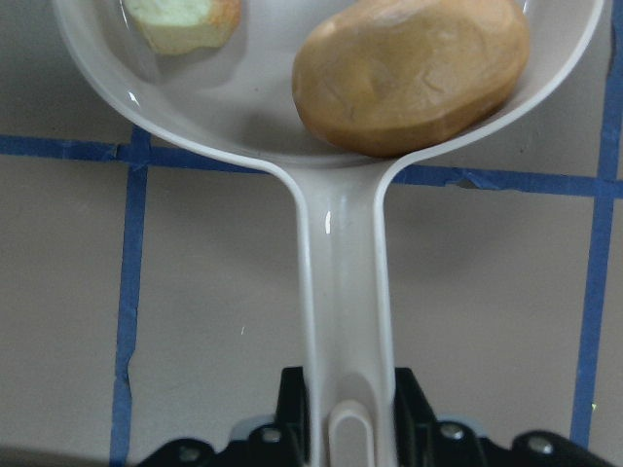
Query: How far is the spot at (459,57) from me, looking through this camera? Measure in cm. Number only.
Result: 16
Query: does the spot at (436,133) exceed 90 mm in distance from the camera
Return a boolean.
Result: True
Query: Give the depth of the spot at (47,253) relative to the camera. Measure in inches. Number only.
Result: 10
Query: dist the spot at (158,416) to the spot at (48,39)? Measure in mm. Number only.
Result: 214
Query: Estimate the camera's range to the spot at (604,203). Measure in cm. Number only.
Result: 24
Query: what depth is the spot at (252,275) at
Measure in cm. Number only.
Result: 24
